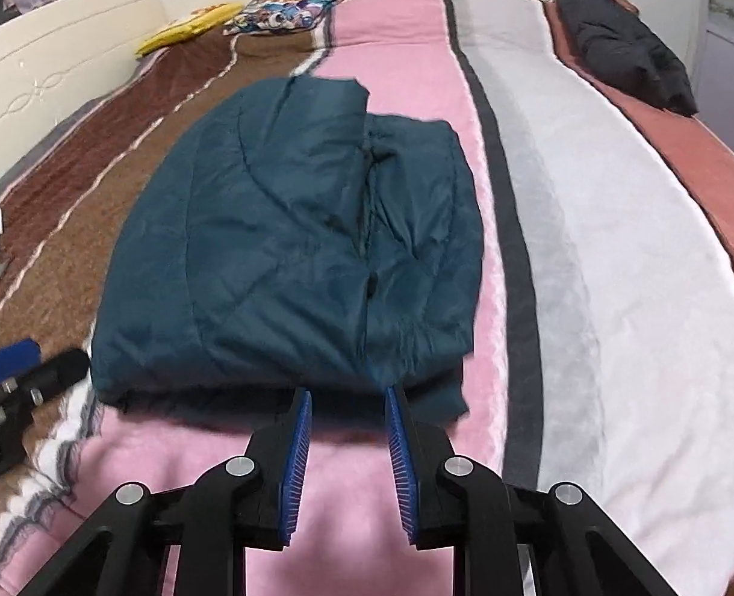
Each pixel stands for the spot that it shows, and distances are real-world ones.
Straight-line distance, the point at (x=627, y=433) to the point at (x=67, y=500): 45.7 cm.
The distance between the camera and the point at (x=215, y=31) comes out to 101.1 cm.
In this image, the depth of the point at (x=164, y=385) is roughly 22.3 cm.
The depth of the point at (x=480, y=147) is 43.8 cm.
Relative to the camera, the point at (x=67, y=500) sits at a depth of 19.8 cm.
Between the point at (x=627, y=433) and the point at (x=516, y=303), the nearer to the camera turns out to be the point at (x=627, y=433).
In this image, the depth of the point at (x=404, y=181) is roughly 28.7 cm.
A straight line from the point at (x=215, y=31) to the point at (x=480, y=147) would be 119.7 cm long.
